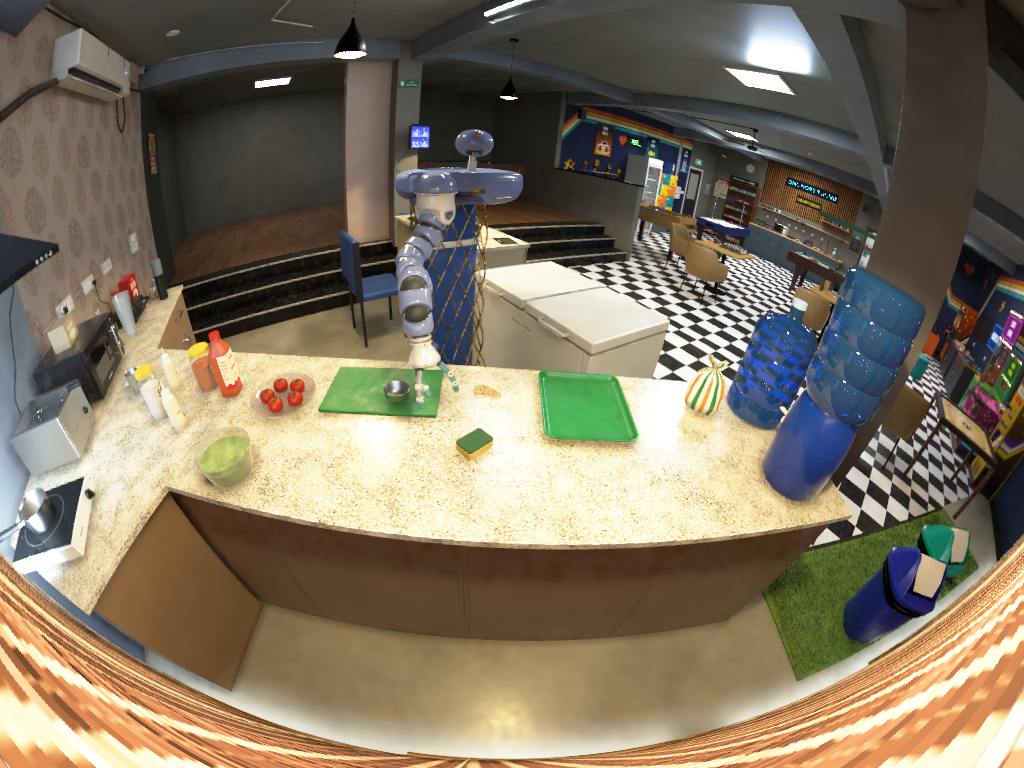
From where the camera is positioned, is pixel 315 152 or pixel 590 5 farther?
pixel 315 152

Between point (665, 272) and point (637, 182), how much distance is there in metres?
3.294

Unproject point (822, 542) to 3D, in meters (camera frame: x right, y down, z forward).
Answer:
(2.035, 1.039, 1.811)

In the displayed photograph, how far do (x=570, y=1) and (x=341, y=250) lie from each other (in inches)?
104.56

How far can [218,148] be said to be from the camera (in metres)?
4.872

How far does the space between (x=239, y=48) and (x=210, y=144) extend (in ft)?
13.851

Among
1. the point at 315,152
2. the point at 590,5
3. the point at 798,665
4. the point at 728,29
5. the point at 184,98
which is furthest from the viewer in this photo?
the point at 315,152

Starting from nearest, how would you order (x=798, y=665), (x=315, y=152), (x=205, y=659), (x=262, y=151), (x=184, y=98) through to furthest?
(x=205, y=659), (x=798, y=665), (x=184, y=98), (x=262, y=151), (x=315, y=152)

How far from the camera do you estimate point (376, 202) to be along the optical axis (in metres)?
4.163

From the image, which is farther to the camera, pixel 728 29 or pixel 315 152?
pixel 315 152

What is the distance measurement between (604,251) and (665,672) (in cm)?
598.7

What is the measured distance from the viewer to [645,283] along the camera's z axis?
543.4 cm

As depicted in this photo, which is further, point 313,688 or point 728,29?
point 728,29

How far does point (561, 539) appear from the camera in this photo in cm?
87.0

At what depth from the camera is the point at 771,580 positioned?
1222 mm

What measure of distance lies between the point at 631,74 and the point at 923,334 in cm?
500.8

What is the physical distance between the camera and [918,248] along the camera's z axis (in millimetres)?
742

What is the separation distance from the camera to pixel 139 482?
0.778 meters

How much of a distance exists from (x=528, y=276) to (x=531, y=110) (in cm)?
676.8

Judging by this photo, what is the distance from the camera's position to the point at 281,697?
40.10 inches

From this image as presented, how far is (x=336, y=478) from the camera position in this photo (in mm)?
951

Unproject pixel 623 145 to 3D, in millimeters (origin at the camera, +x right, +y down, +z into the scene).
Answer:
(2589, -5537, 7556)

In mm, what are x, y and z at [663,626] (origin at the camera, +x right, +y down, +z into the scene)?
(676, 1083, 1402)
